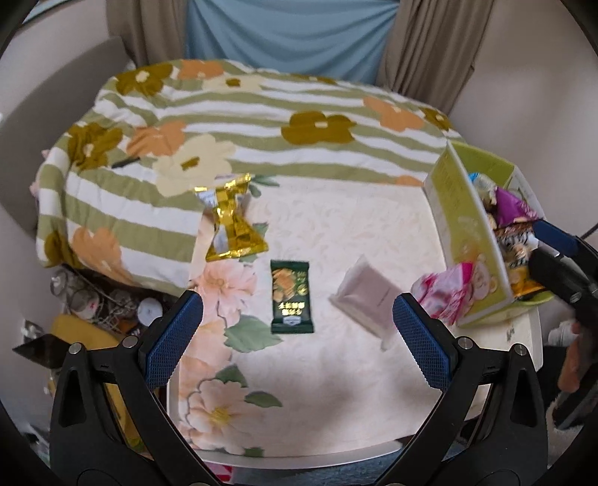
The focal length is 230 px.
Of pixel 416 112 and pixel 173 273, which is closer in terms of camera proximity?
pixel 173 273

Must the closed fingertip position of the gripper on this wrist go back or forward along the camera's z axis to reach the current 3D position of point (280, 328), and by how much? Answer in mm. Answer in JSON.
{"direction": "forward", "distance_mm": 132}

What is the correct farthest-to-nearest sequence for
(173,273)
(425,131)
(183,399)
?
(425,131) > (173,273) > (183,399)

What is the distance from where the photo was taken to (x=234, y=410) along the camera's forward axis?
201 mm

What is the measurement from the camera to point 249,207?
353 mm

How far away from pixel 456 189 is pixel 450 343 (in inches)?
13.33

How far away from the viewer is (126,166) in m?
0.589

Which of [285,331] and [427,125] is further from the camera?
[427,125]

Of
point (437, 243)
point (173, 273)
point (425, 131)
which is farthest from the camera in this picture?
point (425, 131)

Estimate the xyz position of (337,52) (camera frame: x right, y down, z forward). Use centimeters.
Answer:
(23.8, -111.0, 112.4)

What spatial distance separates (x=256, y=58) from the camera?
3.771 feet

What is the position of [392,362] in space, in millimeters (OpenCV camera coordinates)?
(122, 175, 249)

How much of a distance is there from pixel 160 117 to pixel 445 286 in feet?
3.532

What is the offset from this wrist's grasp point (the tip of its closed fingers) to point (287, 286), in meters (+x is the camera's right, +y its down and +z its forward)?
(-0.016, 0.038, 0.157)

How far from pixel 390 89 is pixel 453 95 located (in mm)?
450

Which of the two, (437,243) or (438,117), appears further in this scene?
(438,117)

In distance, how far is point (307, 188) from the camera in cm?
39.5

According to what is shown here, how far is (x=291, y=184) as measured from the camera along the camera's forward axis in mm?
397

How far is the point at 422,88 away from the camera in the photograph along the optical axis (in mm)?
1181

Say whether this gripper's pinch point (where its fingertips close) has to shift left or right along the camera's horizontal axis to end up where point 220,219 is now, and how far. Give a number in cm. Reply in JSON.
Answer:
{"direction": "left", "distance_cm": 10.1}

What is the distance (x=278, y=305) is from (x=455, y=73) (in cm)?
162.2

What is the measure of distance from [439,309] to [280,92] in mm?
966

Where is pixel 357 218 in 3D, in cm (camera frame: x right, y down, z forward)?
(9.3, -1.6, 36.7)

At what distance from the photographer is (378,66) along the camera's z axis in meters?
1.154

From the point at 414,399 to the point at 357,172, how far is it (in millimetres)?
605

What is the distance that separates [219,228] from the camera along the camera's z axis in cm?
28.0

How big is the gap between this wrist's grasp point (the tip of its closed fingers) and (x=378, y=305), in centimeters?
17.3
